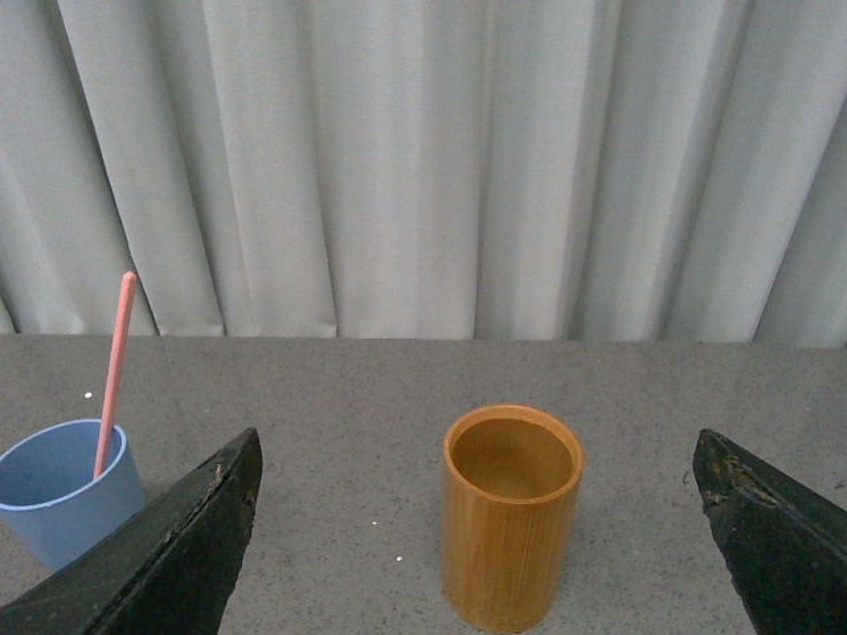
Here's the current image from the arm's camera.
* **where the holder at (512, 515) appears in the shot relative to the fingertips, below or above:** Below.
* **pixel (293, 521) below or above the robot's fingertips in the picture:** Below.
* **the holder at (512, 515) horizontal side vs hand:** Right.
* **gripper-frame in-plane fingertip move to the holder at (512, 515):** Right 4.1 centimeters; down 16.7 centimeters.
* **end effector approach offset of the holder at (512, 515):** 12.3 centimeters.
